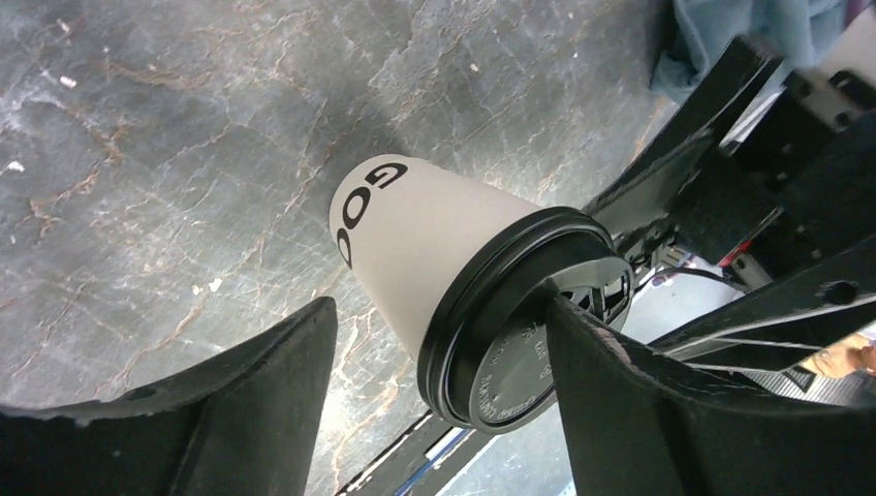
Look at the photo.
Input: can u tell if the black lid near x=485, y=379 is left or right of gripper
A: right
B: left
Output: A
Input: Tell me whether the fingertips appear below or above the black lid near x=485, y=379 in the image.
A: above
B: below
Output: A
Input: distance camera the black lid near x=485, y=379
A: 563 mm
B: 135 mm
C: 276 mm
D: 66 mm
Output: B
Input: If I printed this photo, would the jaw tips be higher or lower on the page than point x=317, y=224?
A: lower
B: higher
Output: A
